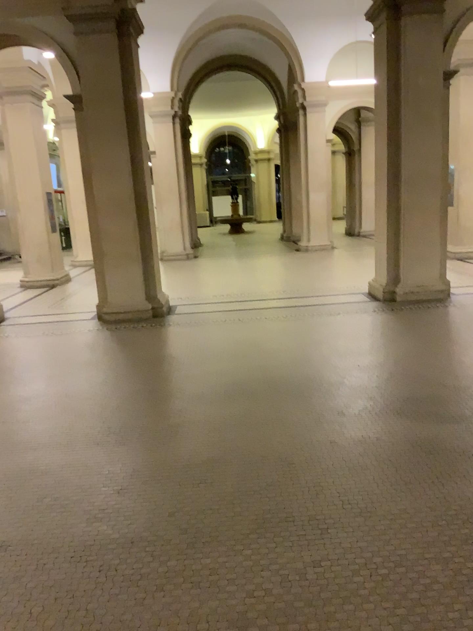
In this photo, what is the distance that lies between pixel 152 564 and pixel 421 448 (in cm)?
184

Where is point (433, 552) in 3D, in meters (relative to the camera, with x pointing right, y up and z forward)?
(0.91, -1.12, 2.40)

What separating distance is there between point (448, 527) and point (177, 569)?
4.35 ft

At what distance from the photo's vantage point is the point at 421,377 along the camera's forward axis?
4.56m

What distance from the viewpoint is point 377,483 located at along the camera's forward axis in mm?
2994

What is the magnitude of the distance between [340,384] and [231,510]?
1987 millimetres

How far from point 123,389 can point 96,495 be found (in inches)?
66.6

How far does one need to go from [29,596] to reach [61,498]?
793mm

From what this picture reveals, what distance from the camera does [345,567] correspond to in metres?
2.34

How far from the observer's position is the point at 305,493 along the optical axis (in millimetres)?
2938

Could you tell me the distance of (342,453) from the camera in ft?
11.0

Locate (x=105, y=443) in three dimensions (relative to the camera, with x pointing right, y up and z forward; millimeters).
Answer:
(-912, -951, 3691)

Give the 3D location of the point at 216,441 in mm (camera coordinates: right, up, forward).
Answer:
(-129, -918, 3631)

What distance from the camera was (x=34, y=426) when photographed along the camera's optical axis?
4.05m

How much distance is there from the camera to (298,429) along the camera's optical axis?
3.74 metres

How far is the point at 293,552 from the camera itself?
2.46 meters

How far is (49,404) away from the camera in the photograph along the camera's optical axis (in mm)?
4453
